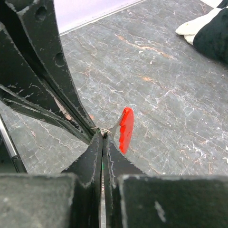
Question: Depth ordering question: point <131, 10> in front of point <7, 139> relative to the camera?
A: No
B: Yes
Answer: A

Question: What's the camera depth reading for point <113, 44>?
A: 48 in
B: 103 in
C: 10 in
D: 22 in
Answer: D

Question: ok so point <14, 33> and point <101, 34>, which one is further away from the camera in this shot
A: point <14, 33>
B: point <101, 34>
Answer: B

Question: Judge whether point <109, 51> lies more than 47 in away from the camera.
A: Yes
B: No
Answer: B

Question: Is distance camera to point <62, 183> smaller than 0.6 in?
A: No
B: Yes
Answer: A

Question: What is the direct line distance between point <109, 51> and point <101, 34>?
A: 3 in
B: 2 in
Answer: A

